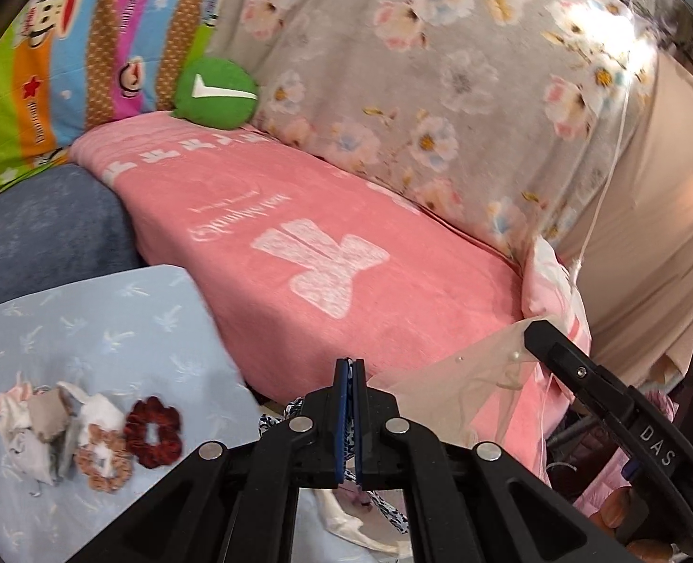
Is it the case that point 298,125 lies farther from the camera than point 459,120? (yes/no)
yes
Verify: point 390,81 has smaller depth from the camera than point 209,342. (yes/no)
no
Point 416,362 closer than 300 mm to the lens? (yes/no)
no
